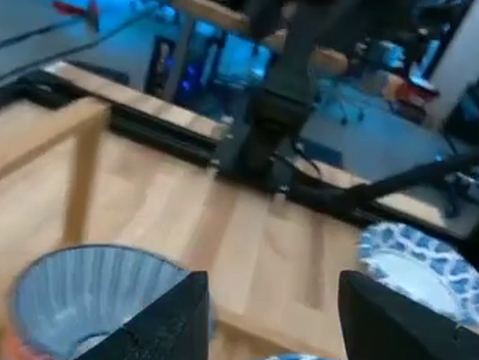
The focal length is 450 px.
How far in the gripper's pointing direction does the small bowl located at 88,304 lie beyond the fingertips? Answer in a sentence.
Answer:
Along the gripper's pointing direction, the small bowl located at 88,304 lies ahead of the fingertips by 0.161 meters.
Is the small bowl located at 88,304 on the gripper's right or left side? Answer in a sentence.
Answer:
In the photo, the small bowl located at 88,304 is found to the left of the gripper.
